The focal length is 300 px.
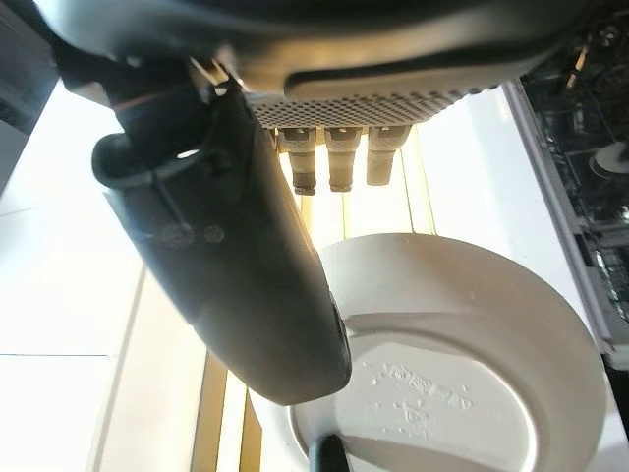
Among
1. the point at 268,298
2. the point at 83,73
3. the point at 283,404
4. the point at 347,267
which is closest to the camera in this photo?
the point at 83,73

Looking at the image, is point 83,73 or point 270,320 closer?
point 83,73

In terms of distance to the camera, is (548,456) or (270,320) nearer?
(270,320)

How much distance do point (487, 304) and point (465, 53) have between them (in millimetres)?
106

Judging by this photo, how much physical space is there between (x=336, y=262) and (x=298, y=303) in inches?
2.69

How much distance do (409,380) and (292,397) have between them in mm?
61

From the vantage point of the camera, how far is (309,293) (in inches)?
2.99

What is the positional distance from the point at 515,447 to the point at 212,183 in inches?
6.46

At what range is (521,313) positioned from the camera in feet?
0.41

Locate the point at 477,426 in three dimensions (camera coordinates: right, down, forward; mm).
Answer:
(71, 78, 129)

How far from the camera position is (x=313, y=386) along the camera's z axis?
0.301 feet

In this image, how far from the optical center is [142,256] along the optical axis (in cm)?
6.0

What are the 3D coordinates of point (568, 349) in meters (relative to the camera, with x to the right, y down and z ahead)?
(0.109, 0.044, 0.127)

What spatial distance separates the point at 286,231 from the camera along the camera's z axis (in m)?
0.07

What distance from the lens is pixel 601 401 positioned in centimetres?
12.8

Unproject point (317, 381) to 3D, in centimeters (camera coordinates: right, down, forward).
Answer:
(0.1, 4.1, 9.1)

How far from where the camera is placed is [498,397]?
0.13 meters

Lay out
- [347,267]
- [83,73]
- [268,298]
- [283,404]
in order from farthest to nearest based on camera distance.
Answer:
[347,267] → [283,404] → [268,298] → [83,73]

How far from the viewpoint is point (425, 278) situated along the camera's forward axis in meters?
0.13

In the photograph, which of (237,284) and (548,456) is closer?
(237,284)

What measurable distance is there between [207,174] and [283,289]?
31mm

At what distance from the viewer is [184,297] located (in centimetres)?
6.4

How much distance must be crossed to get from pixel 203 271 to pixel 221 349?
0.03 meters
